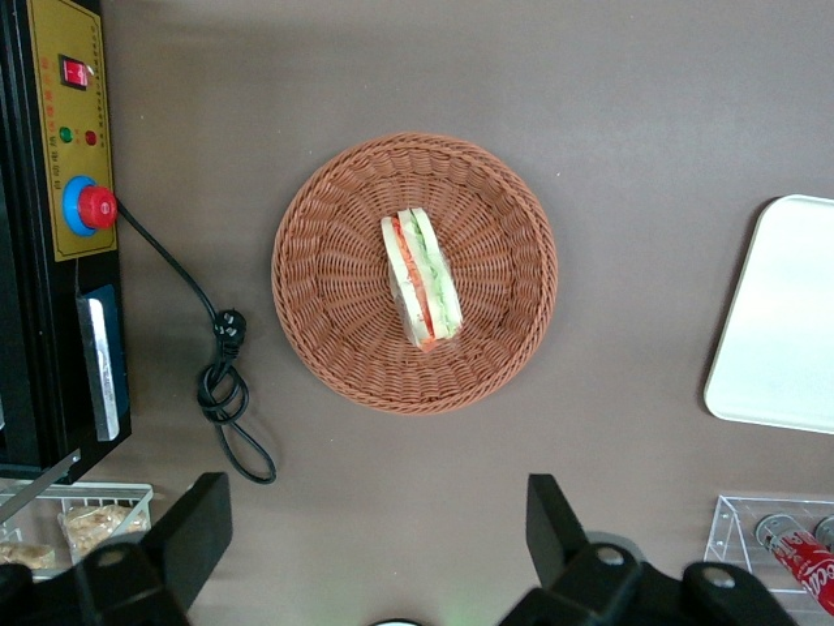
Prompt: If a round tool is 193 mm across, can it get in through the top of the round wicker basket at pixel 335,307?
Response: yep

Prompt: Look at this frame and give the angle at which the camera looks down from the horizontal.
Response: around 76 degrees

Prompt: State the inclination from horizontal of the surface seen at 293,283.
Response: around 58 degrees

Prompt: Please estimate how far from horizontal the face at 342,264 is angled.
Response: around 4 degrees

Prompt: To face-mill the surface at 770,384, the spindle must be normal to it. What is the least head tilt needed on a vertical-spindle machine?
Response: around 0 degrees

